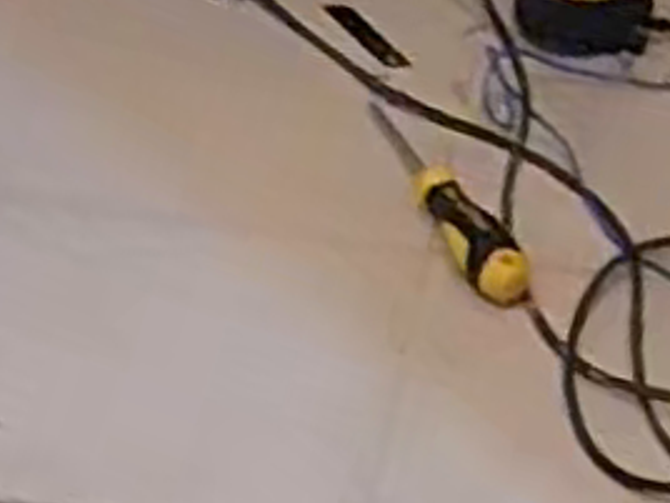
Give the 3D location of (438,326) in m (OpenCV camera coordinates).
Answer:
(0.058, 0.042, 0.872)

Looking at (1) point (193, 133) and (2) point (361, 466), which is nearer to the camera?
(2) point (361, 466)

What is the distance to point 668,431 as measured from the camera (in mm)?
807

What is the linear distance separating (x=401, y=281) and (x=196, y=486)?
0.575 ft

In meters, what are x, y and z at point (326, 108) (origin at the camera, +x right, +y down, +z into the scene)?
(-0.005, -0.092, 1.022)

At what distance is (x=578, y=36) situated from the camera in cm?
106.7

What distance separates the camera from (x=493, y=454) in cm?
80.8

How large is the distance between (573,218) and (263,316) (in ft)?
0.664

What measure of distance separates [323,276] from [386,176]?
0.303ft

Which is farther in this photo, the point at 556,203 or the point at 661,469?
the point at 556,203

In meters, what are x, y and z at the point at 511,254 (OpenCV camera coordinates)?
(0.100, 0.001, 0.883)

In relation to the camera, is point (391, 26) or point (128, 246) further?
point (391, 26)

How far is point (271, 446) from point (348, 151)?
0.232 meters

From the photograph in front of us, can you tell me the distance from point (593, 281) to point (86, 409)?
29.7 cm

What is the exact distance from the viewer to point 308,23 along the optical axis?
111.4 centimetres

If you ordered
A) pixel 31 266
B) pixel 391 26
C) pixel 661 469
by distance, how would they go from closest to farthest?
pixel 661 469, pixel 31 266, pixel 391 26

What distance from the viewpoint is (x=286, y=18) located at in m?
1.119

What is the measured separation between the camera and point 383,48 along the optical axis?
1.086 metres

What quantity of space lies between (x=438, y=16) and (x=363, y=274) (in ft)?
0.929

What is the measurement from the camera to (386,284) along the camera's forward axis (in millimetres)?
896

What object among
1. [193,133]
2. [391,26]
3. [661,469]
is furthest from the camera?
[391,26]

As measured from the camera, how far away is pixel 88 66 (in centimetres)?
105.0

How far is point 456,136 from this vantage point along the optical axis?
1.007 m
